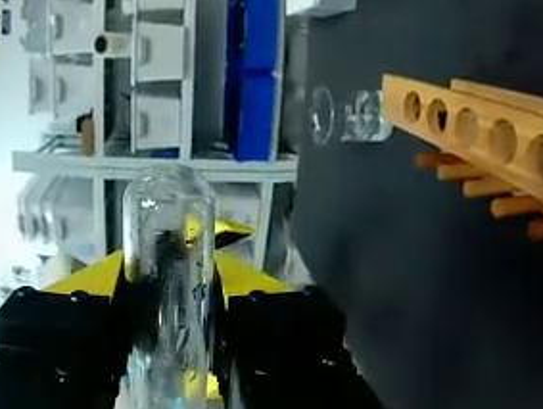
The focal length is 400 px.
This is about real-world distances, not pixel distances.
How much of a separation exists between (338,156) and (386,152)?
14.7 cm

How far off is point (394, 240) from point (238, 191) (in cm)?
167.4

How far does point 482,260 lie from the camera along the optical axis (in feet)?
1.00

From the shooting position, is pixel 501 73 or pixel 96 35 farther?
pixel 96 35

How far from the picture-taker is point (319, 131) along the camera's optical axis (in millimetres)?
453

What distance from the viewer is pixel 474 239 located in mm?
315

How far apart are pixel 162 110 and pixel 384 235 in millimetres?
1568

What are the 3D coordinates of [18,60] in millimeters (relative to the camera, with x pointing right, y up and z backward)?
(-1496, 818, -1953)

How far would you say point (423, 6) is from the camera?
35.2cm

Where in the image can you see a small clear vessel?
[346,118]

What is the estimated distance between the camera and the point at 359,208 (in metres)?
0.53

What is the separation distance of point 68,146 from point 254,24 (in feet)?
4.12

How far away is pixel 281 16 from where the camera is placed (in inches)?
66.05

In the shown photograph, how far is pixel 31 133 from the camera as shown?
215.1 centimetres

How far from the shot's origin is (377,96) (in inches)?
17.37

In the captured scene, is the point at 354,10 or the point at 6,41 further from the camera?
the point at 6,41

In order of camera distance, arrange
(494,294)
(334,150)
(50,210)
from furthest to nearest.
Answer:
(50,210)
(334,150)
(494,294)

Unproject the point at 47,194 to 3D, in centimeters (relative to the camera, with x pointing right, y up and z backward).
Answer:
(-116.2, 1.1, -189.8)
